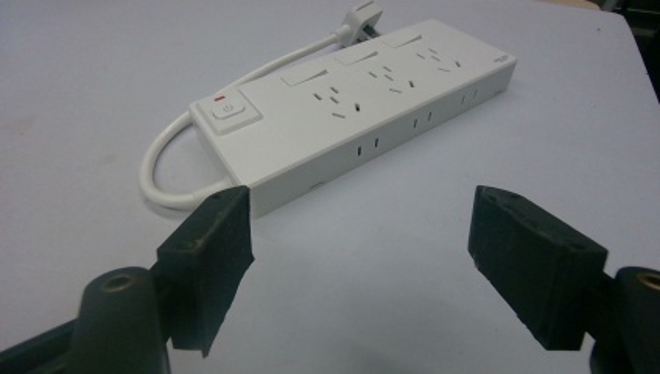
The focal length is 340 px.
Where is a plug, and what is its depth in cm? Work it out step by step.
Location: (360, 19)
Opposite edges: (346, 18), (373, 31)
Span in the image = sqrt((373 - 346)^2 + (31 - 18)^2) = 30 px
Real span: about 2.5 cm
Distance from the camera = focal length * real span / span in the image = 340 * 2.5 / 30 = 28.3 cm
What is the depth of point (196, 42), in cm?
31.7
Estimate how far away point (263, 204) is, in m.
0.175
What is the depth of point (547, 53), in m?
0.291
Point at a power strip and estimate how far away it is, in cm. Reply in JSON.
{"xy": [291, 128], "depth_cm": 19.0}
